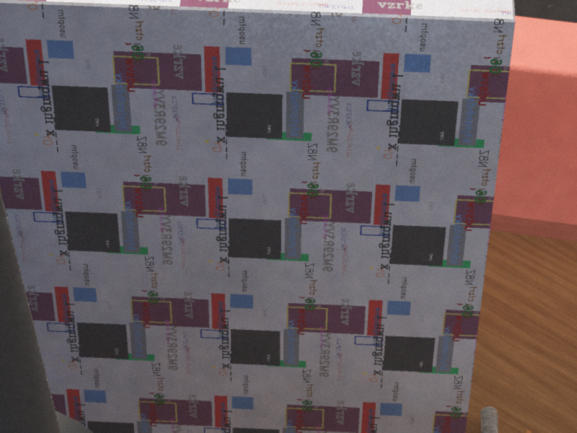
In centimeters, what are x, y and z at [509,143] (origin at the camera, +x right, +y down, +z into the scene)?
(11.9, -3.9, 97.4)

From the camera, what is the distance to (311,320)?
2.430ft

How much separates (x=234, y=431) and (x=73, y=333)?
0.291ft

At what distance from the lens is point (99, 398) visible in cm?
78.2

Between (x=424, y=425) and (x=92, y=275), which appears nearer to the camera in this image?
(x=92, y=275)

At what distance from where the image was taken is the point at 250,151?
0.677 metres

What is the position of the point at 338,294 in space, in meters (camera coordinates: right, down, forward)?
(0.020, 0.031, 0.729)

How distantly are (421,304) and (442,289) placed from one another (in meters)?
0.012

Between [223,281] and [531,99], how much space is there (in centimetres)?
33.0

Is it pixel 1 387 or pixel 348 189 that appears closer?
pixel 1 387

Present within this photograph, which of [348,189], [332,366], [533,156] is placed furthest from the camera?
[533,156]

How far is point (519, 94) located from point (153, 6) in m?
0.410

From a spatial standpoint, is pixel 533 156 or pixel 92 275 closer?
pixel 92 275

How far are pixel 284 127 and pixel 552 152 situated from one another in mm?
333

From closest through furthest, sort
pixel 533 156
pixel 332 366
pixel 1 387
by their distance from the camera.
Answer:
pixel 1 387
pixel 332 366
pixel 533 156

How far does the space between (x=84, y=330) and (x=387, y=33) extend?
200 millimetres

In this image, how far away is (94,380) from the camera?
77.4cm

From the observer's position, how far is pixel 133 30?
0.640 m

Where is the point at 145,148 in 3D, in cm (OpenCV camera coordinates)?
(-5.4, -2.6, 67.9)

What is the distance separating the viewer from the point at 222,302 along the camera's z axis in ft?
2.415

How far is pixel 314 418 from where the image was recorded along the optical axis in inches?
30.87

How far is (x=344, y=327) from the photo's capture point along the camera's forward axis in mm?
743

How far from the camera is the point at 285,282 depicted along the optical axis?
0.726 m
